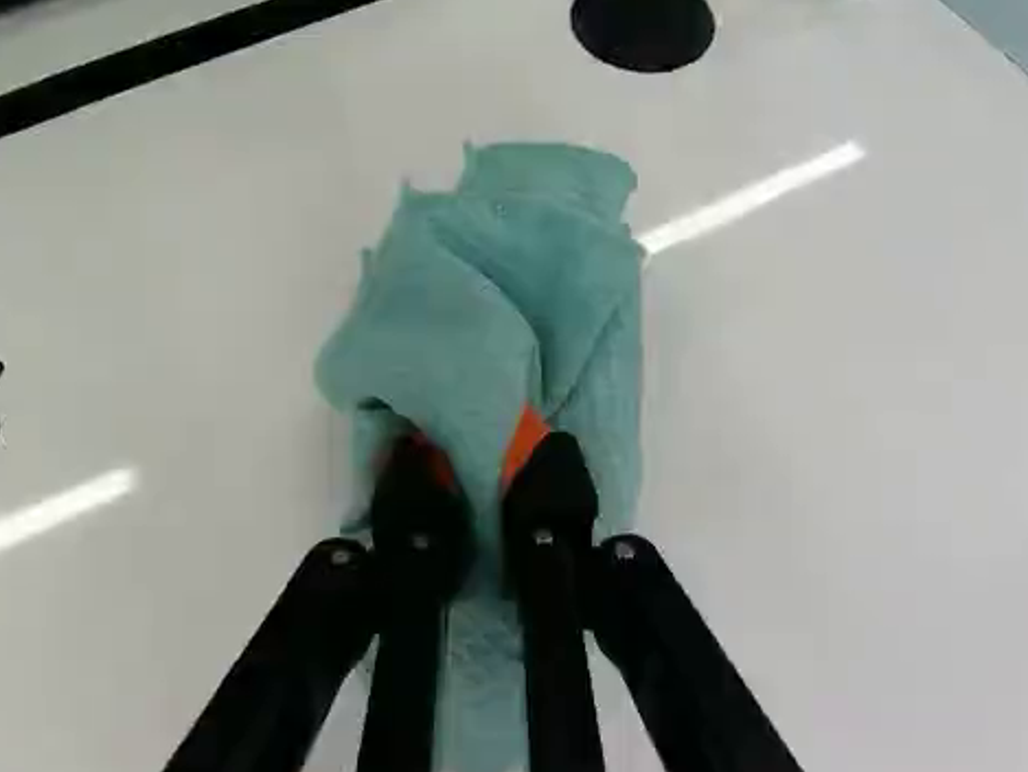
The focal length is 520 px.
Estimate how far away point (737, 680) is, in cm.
9.5
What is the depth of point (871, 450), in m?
0.234
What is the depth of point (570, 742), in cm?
8.6
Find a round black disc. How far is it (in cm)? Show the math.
Pixel: (641, 23)
Edges: (573, 21), (713, 21)
Span in pixels = 713 − 573 = 140 px
Real span ≈ 9.0 cm
Distance from the camera = focal length × real span / span in pixels = 520 × 9.0 / 140 = 33.4 cm
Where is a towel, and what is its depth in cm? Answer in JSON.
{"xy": [494, 308], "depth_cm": 14.8}
